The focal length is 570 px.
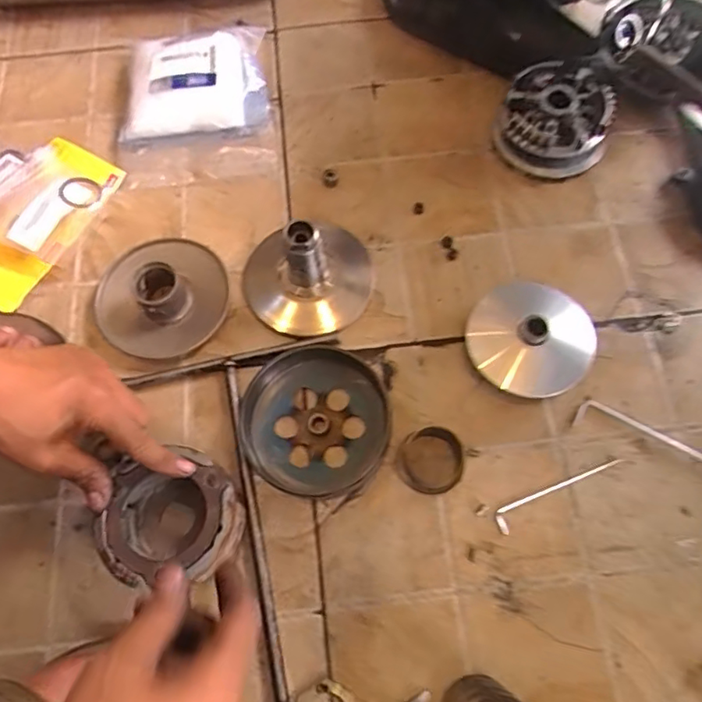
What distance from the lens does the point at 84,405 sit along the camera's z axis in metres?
0.389

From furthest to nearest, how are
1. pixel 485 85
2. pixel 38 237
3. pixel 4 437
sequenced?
pixel 485 85 → pixel 38 237 → pixel 4 437

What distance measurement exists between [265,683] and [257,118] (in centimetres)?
50.7

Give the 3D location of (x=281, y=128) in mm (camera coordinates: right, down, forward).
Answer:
(-72, -232, 595)

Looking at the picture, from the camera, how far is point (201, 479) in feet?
1.390

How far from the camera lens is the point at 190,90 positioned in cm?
57.5

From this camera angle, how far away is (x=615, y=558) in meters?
0.429

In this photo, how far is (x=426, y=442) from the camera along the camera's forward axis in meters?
0.465

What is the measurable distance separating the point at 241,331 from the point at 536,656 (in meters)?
0.344

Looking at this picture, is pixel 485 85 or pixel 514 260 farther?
pixel 485 85

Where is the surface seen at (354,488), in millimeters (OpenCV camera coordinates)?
(3, 108, 447)

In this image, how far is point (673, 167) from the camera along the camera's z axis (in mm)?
555

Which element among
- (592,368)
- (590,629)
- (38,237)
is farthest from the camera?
(38,237)

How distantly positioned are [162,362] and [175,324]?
0.125ft

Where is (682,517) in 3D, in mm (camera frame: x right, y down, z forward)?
(255, 128, 438)

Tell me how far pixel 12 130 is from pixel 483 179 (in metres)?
0.491

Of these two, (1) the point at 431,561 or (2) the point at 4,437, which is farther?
(1) the point at 431,561

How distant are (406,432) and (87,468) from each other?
242 mm

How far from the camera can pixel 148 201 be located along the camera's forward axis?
564 mm

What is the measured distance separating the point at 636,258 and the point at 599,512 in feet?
0.768

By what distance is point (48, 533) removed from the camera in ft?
1.470

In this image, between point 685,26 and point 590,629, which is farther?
point 685,26

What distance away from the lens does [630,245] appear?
528mm
